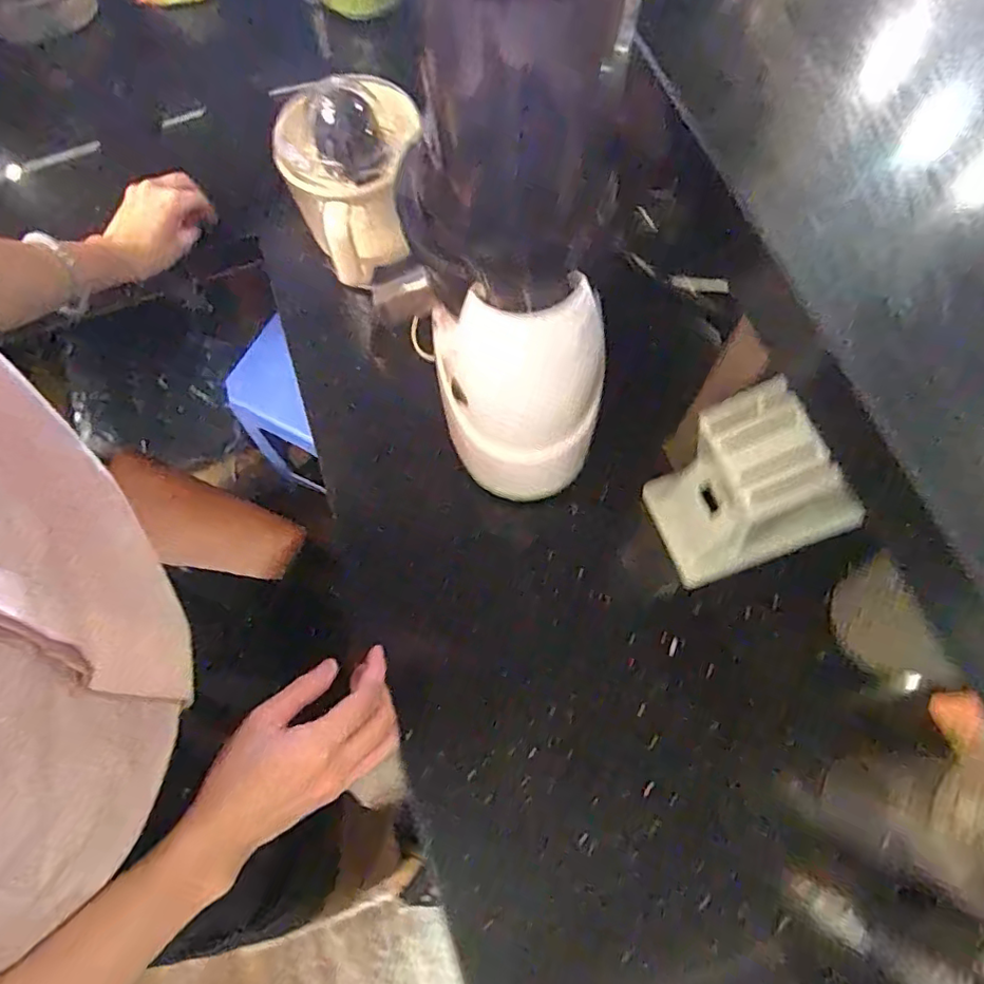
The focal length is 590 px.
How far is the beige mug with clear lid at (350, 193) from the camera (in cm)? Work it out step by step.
Edges: (347, 73), (347, 287)
Physical size ≈ 20.6 cm
Size in pixels = 287 - 73 = 214 px
Depth = focal length * physical size / size in pixels = 590 * 20.6 / 214 = 56.8 cm
